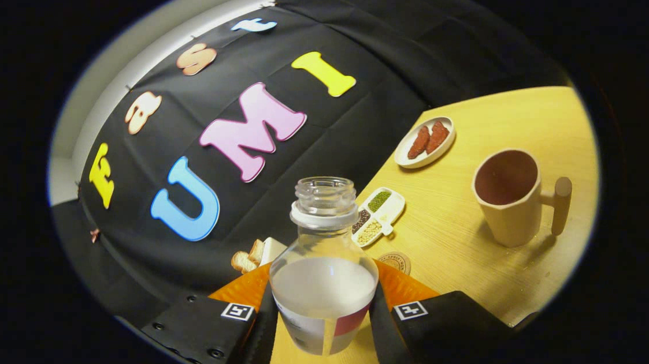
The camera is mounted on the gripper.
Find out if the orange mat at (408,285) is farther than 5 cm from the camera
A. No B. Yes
B
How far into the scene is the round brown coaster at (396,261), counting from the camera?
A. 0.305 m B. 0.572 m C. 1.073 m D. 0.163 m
A
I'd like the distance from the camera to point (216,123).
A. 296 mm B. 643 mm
B
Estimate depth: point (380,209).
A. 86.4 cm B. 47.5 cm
B
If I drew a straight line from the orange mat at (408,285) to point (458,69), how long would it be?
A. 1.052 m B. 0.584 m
A
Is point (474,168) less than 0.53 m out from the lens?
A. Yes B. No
A
